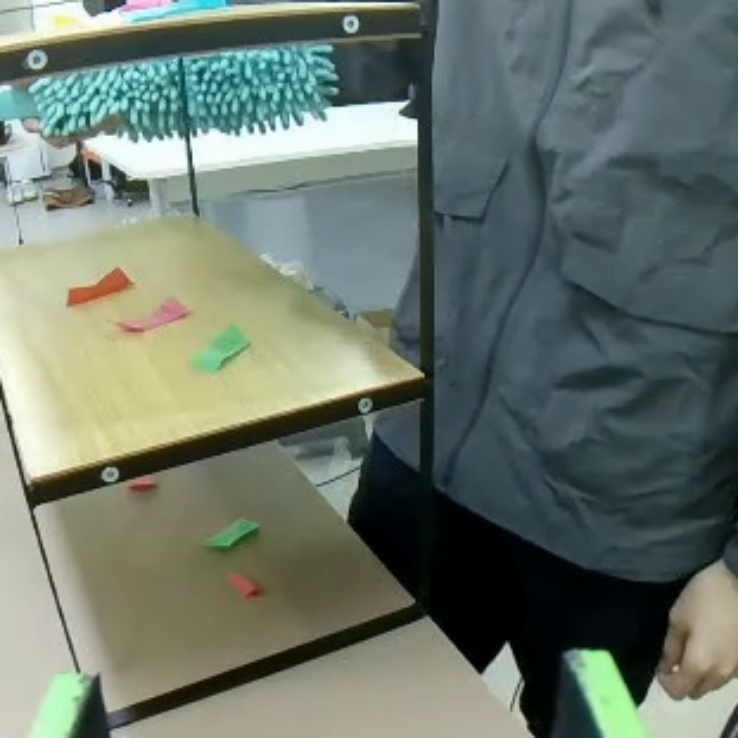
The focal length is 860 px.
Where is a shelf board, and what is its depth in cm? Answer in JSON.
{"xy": [98, 395], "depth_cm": 43.6}
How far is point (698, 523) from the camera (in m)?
0.517
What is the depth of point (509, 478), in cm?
59.4
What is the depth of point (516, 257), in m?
0.537
